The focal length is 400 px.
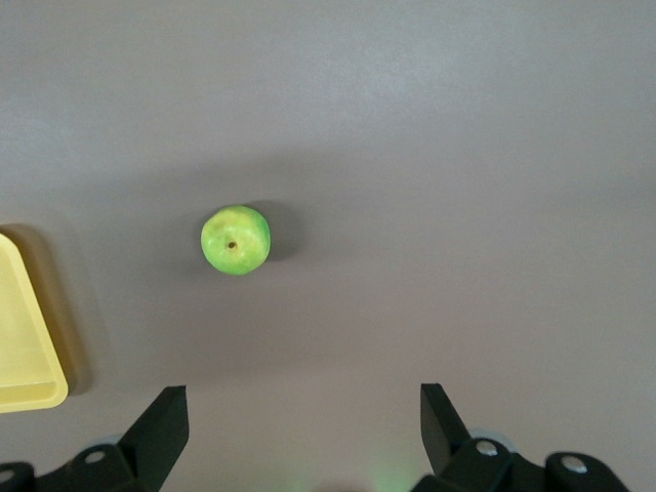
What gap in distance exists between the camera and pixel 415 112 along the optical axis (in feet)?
1.54

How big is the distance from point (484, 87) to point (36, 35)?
510 mm

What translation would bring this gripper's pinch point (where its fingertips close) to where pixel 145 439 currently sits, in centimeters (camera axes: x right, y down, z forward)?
(-4.3, -0.4, -5.0)

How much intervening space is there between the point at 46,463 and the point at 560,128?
89.3cm

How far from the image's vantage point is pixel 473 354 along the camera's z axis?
0.58m

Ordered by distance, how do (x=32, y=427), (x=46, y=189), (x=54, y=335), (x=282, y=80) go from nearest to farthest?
(x=282, y=80) → (x=46, y=189) → (x=54, y=335) → (x=32, y=427)

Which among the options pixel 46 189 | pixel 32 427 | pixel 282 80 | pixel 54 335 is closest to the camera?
pixel 282 80

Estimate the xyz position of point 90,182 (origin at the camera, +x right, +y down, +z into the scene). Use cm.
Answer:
(-29.8, -8.1, 48.9)

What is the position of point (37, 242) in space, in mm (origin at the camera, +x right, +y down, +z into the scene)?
(-381, -7, 511)

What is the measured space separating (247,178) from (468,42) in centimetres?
30.2

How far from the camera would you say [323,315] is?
552 millimetres

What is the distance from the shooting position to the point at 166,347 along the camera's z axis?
0.56m

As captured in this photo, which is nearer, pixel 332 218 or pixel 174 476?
pixel 332 218

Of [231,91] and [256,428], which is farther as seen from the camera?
[256,428]

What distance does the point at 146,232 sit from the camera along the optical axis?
51.0 cm

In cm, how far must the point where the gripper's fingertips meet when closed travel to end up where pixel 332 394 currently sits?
45.9

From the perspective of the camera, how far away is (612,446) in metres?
0.64

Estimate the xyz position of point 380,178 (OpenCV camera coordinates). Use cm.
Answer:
(6.3, -8.6, 49.4)

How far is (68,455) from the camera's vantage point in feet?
2.04

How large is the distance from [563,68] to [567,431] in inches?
21.18

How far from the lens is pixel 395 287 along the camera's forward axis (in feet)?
1.77

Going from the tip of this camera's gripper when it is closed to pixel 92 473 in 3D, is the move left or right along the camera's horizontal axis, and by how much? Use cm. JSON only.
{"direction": "left", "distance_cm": 4.8}

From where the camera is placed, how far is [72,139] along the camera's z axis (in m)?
0.47

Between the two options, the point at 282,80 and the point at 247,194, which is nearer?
the point at 282,80

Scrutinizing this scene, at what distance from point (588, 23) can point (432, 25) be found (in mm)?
177

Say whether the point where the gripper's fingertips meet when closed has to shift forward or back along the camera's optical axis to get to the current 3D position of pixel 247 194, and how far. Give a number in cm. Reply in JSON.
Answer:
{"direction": "forward", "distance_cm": 33.4}

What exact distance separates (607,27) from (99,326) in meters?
0.74
